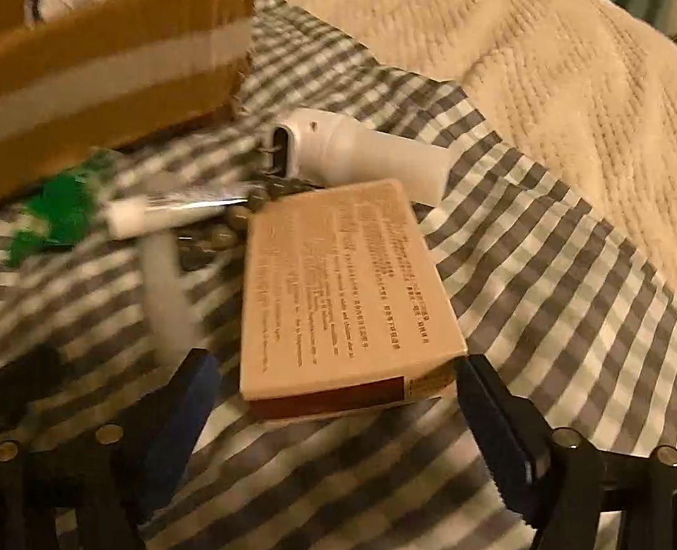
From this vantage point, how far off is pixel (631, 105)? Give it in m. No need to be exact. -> About 0.24m.
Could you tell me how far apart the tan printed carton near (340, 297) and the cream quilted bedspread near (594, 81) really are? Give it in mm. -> roughly 305mm
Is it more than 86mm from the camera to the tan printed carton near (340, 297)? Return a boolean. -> true
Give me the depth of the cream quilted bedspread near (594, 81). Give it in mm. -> Maybe 256mm.
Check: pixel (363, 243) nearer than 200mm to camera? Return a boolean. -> true
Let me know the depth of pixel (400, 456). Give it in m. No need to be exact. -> It's roughly 0.12m from the lens.
